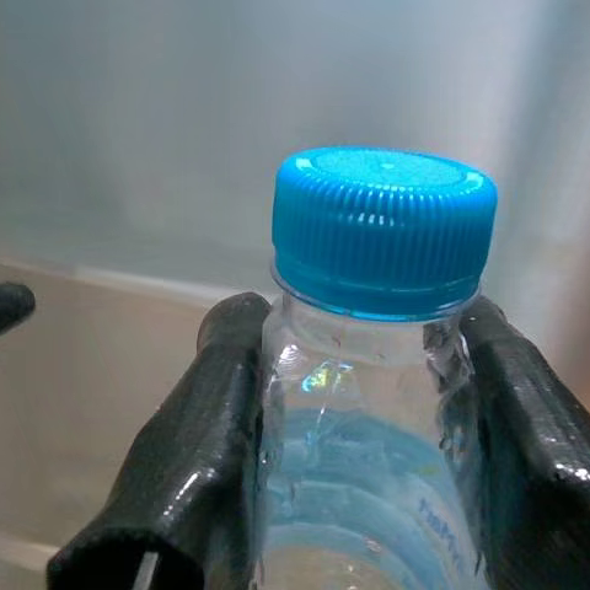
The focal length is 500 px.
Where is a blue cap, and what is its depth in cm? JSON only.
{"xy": [382, 232], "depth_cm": 6.0}
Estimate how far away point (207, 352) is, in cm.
7.2
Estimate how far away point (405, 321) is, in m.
0.068
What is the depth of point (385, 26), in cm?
22.2
